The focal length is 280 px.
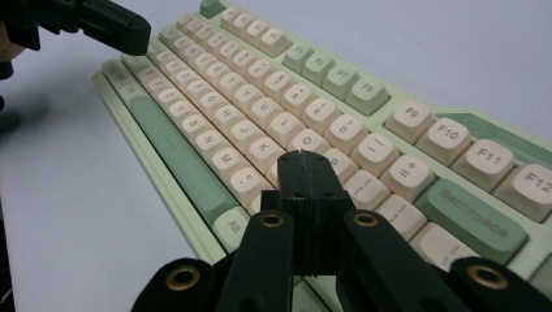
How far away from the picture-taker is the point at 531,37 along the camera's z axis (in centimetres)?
21.6

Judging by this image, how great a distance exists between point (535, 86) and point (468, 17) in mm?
93

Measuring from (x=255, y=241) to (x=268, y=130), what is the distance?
0.106 meters

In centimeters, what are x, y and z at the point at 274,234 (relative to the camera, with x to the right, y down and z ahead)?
(0.0, 1.8, 6.5)

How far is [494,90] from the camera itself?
190 mm

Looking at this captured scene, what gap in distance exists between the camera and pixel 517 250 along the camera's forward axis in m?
0.107

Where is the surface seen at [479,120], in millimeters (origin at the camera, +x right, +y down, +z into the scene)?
(102, -18, 141)

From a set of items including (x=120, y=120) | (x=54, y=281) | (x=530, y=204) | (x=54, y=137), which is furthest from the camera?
(x=54, y=137)

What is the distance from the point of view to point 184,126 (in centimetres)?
17.3

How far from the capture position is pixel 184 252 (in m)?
0.155

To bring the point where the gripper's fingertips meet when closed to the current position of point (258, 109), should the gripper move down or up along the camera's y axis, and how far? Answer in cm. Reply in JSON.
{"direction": "up", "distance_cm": 3.4}

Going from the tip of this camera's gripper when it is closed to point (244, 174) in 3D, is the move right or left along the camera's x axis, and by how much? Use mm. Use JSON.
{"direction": "left", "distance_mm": 25}

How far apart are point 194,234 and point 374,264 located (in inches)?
4.11

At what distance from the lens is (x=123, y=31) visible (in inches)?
7.23

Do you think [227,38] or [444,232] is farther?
[227,38]

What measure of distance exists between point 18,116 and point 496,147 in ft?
1.190

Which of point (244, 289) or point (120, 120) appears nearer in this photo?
point (244, 289)

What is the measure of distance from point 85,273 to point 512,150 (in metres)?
0.227

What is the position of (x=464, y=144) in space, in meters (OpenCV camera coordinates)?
(0.086, -0.005, 0.128)

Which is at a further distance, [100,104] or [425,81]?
[100,104]

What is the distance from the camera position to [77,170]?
0.206m

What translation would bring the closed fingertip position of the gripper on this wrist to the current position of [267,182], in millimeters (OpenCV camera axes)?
(-13, 7, 30)

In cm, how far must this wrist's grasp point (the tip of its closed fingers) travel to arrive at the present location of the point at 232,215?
4.2

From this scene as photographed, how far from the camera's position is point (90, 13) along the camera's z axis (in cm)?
17.8

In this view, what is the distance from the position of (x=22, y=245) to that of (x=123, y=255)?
2.83 inches

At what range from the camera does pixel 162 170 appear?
0.163 meters

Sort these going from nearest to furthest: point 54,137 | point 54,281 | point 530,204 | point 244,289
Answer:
point 244,289 < point 530,204 < point 54,281 < point 54,137
